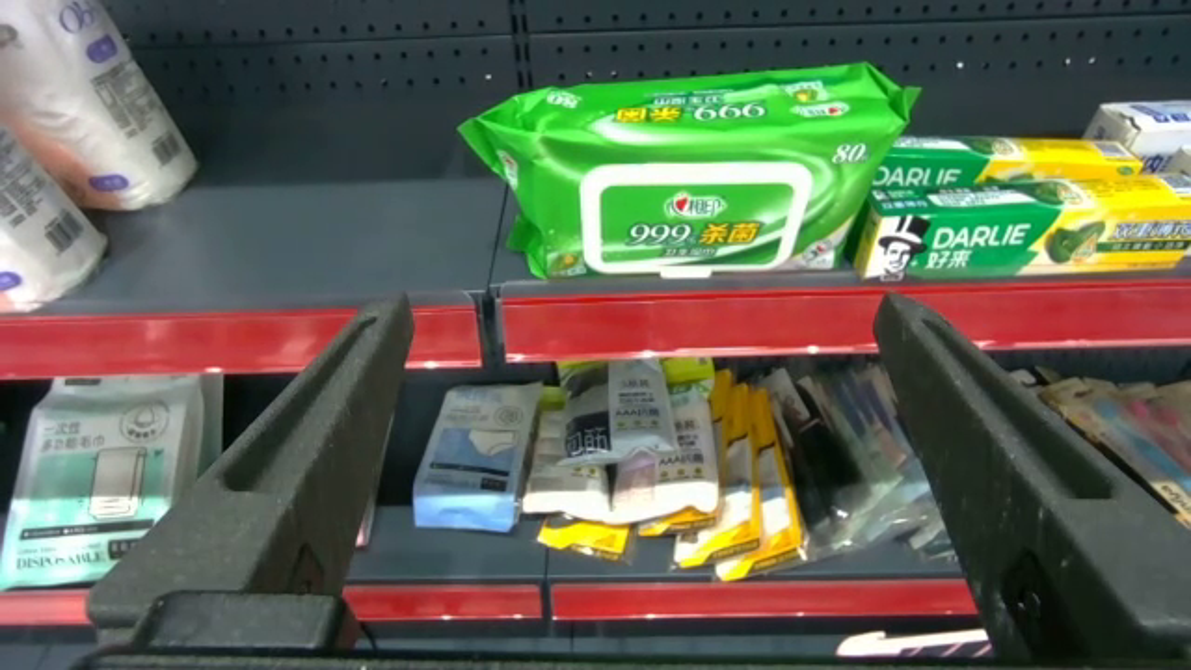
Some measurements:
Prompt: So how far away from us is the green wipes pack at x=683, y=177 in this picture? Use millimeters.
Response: Approximately 315 mm.

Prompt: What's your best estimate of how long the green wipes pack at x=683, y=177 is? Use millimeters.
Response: Best guess, 199 mm.

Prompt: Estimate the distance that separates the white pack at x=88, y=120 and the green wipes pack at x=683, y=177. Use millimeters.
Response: approx 407 mm

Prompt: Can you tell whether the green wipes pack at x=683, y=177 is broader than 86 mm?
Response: yes

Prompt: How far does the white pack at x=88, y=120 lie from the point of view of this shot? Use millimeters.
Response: 410 mm.

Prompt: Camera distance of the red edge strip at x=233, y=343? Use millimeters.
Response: Depth: 382 mm.

